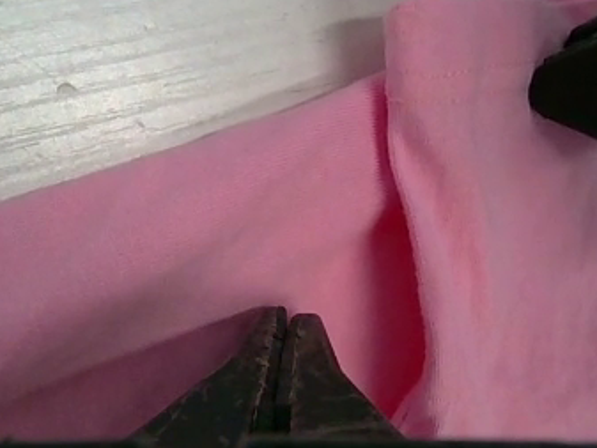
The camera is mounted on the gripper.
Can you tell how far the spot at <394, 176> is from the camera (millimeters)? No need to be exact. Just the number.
155
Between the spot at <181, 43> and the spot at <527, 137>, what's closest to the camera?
spot at <181, 43>
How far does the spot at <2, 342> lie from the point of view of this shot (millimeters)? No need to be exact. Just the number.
117
